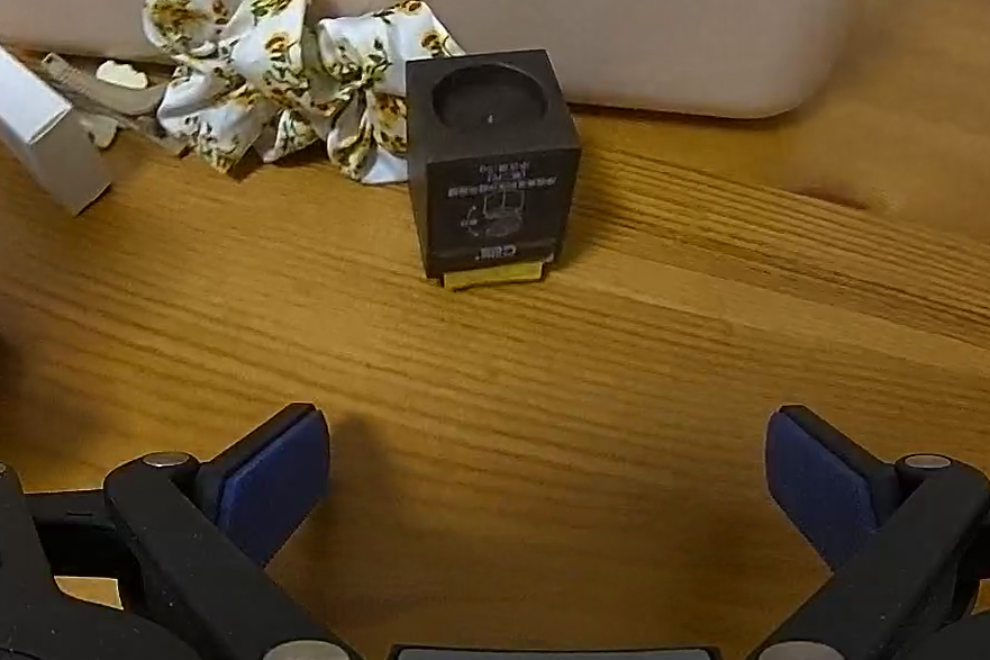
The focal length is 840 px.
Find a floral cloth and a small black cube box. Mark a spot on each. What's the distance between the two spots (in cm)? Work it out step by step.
Floral cloth: at (268, 81), depth: about 18.1 cm
Small black cube box: at (492, 132), depth: about 16.6 cm
Difference across the image: about 5.4 cm
Depth difference = 18.1 - 16.6 = 1.5 cm
Straight-line distance = sqrt(difference across the image^2 + depth difference^2) = sqrt(5.4^2 + 1.5^2) = 5.6 cm
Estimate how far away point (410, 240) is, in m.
0.202
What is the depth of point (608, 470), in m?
0.169
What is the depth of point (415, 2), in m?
0.191
